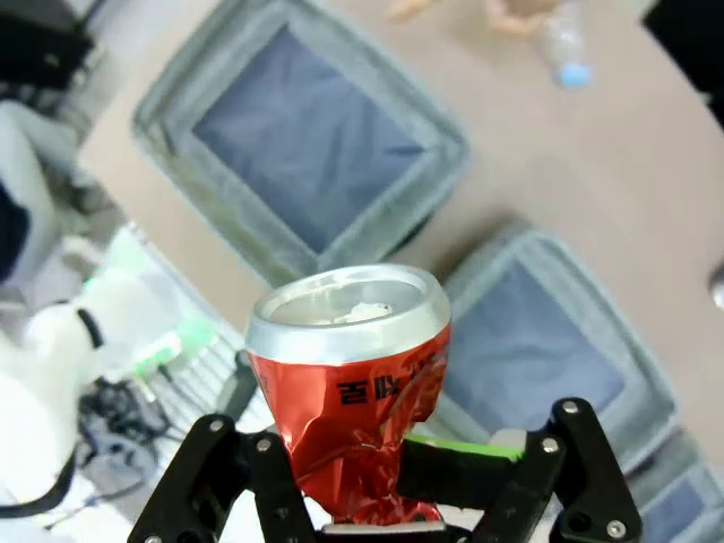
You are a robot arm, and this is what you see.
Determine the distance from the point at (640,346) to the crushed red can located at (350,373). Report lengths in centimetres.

36.3 centimeters

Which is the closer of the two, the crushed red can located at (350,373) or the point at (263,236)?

the crushed red can located at (350,373)

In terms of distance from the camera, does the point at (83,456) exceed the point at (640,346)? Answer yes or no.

yes

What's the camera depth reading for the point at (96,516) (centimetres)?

63.3 centimeters

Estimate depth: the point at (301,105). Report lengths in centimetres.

40.4 centimeters

